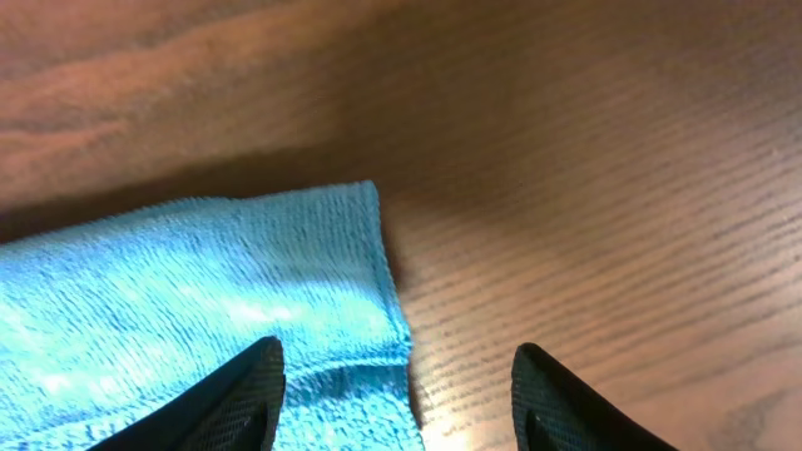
How big is the sideways gap from the hand to the cloth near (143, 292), and which way? Answer in a sentence.
Answer:
My estimate is 7.6 cm left.
Along the approach direction, how far must the gripper still advance to reach the cloth? Tell me briefly.
Answer:
Estimated 2.8 cm.
